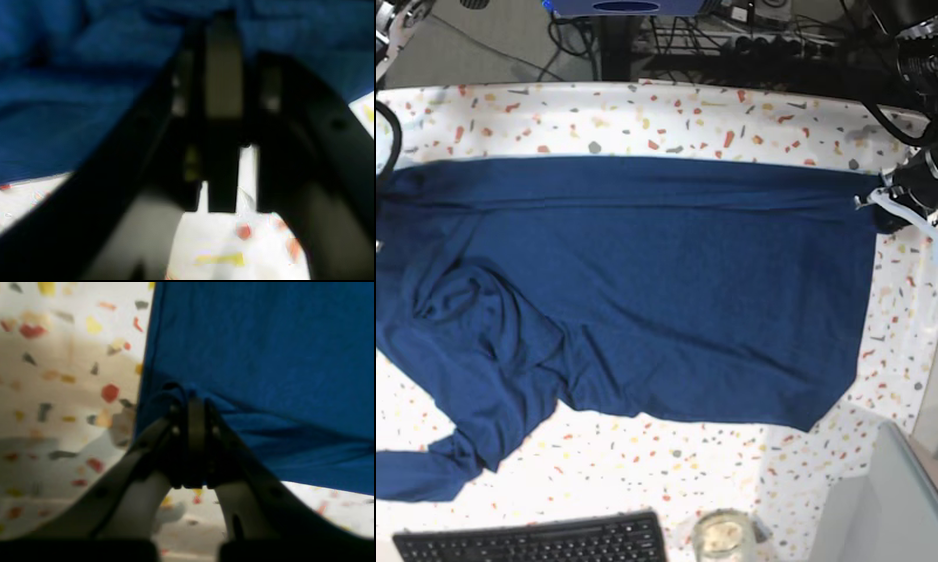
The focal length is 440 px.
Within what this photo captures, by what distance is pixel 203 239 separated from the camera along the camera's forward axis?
9.13 inches

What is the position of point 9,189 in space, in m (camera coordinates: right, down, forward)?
(-0.095, 0.026, 0.258)

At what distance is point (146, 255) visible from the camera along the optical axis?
7.8 centimetres

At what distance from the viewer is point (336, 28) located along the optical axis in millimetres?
113

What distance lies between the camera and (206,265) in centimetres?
23.5

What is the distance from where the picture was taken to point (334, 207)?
0.068 meters

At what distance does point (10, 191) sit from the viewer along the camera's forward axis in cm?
25.7

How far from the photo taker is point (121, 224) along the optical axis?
0.064 m

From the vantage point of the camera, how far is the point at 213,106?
0.090 meters

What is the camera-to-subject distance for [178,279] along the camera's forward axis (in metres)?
0.246
